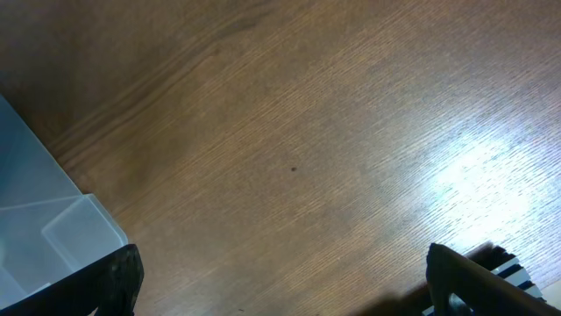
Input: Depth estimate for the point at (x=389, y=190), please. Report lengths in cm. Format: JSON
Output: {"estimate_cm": 28.3}
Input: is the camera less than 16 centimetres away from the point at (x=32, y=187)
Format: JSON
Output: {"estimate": false}
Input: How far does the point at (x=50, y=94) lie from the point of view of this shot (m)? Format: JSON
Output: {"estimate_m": 0.294}
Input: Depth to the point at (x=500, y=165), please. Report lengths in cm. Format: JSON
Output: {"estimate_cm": 27.4}
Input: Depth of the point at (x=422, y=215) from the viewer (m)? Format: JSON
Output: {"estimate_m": 0.283}
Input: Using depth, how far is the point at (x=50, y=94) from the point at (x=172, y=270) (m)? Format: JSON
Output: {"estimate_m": 0.225}
